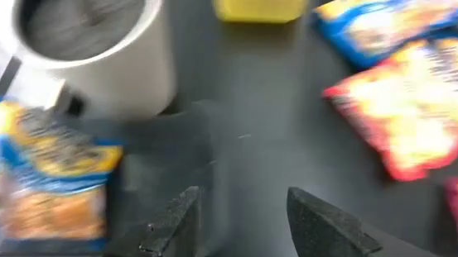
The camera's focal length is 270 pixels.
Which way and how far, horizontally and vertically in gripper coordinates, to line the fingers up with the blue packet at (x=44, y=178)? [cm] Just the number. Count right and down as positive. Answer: (-16.1, 4.5)
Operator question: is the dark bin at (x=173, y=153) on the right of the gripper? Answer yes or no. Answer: No
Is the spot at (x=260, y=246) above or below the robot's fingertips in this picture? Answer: Below
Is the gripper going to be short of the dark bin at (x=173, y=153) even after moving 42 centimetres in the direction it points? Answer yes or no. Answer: No
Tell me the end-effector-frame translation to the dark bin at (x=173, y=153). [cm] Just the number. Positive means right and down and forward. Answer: (-6.6, 5.4, 19.8)
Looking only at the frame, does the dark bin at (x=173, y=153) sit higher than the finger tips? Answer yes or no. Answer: Yes
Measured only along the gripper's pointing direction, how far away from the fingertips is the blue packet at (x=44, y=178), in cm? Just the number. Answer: 10.9
